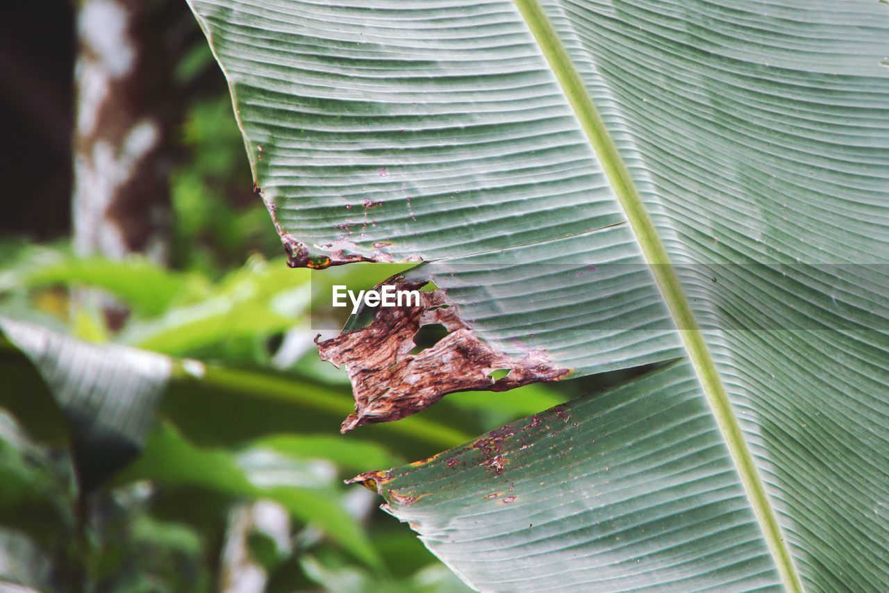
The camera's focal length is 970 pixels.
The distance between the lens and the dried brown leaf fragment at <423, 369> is 26.7 inches.
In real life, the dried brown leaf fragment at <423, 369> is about 6.7 inches long.
